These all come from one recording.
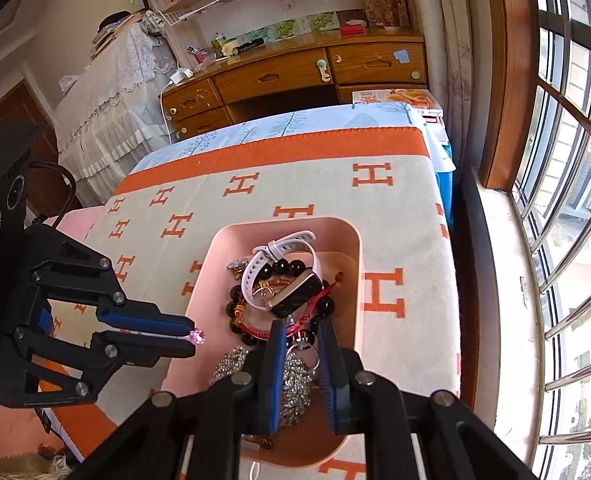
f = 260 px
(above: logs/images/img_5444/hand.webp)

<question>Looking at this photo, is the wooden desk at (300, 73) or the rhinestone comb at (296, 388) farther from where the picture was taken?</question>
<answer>wooden desk</answer>
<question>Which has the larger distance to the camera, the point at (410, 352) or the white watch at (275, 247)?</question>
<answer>white watch at (275, 247)</answer>
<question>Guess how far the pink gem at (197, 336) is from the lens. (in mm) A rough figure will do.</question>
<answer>141</answer>
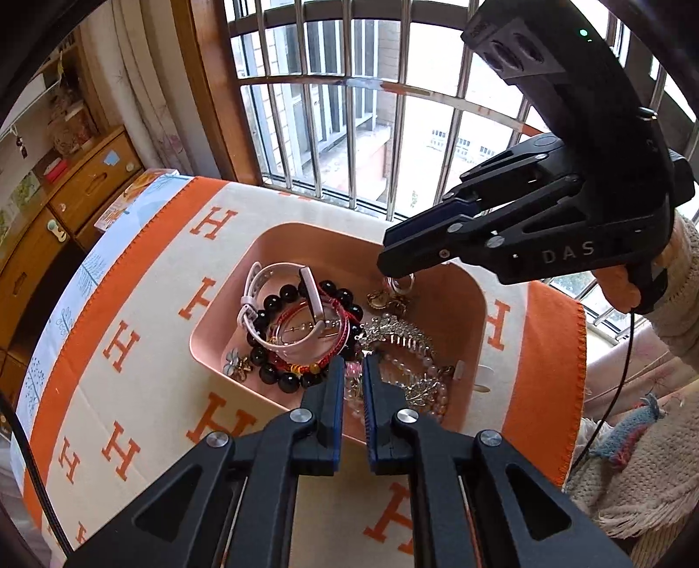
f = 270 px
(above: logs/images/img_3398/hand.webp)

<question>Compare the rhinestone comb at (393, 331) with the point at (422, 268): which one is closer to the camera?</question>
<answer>point at (422, 268)</answer>
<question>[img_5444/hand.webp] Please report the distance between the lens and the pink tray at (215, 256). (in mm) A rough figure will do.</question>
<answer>220</answer>
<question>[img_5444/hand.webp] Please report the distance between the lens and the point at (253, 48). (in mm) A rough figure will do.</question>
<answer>1084</answer>
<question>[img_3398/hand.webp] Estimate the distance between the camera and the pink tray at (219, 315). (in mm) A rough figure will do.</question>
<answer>179</answer>
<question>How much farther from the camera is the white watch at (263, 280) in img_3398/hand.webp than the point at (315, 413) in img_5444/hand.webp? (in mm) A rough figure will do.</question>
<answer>49</answer>
